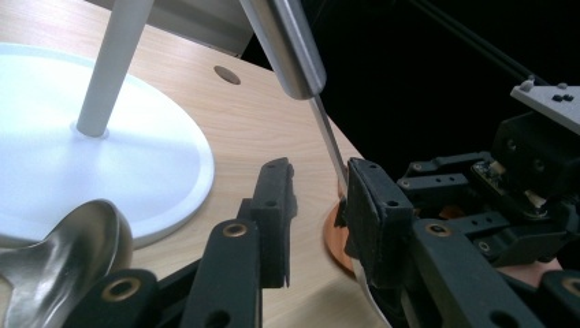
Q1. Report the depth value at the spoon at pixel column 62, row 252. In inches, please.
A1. Maybe 6.0 in.

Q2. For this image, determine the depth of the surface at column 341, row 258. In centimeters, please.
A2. It's about 31.1 cm away.

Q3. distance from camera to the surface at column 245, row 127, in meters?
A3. It's 0.404 m away.

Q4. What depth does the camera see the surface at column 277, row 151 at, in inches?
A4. It's 16.1 in away.

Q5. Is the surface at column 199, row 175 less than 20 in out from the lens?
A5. Yes.

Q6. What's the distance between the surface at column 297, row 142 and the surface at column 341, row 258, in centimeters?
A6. About 20.8 cm, straight-line.

